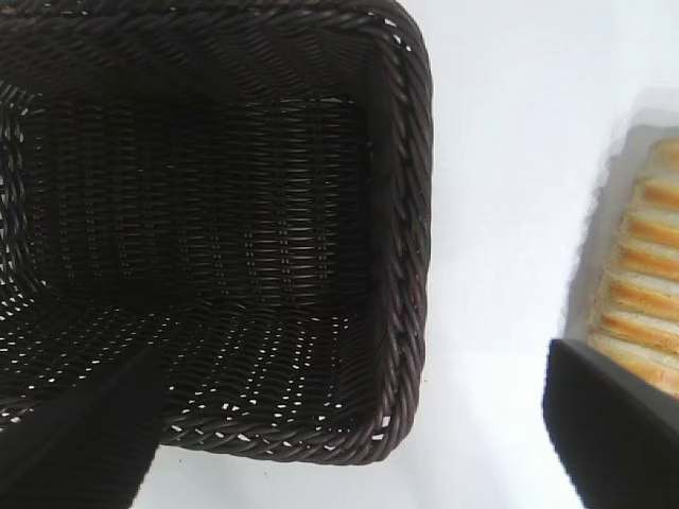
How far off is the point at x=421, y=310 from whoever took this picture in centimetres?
Approximately 20.8 centimetres
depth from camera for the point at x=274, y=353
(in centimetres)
Approximately 28.3 centimetres
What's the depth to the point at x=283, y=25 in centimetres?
Approximately 20.6 centimetres
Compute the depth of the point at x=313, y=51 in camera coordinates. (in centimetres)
Approximately 23.0 centimetres
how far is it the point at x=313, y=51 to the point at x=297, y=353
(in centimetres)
Approximately 14.9 centimetres
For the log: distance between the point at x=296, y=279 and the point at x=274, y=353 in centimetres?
Approximately 4.5 centimetres
